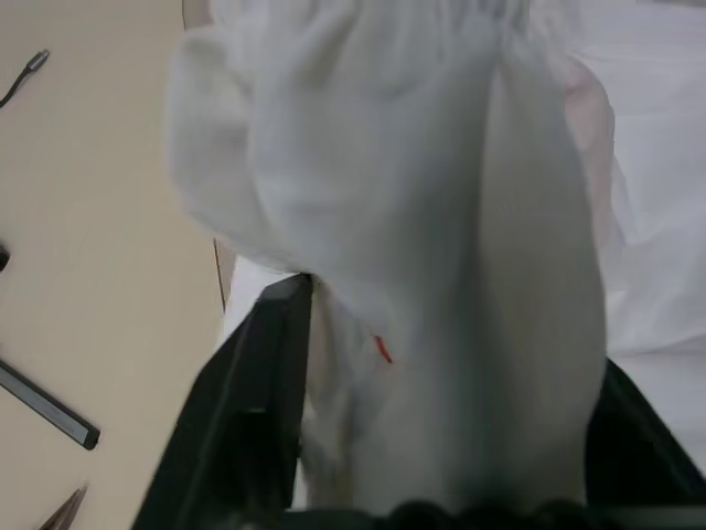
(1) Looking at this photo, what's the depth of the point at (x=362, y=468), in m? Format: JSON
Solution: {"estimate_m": 0.077}
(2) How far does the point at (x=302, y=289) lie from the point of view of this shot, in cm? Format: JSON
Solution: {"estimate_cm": 8.1}
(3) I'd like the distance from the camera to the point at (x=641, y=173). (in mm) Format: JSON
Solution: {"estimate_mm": 221}
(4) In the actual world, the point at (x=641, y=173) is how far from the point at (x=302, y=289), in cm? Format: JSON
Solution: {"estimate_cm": 21.7}
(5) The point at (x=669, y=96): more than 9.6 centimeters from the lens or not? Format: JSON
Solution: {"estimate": true}
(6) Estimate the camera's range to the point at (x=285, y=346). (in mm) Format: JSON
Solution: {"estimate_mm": 70}
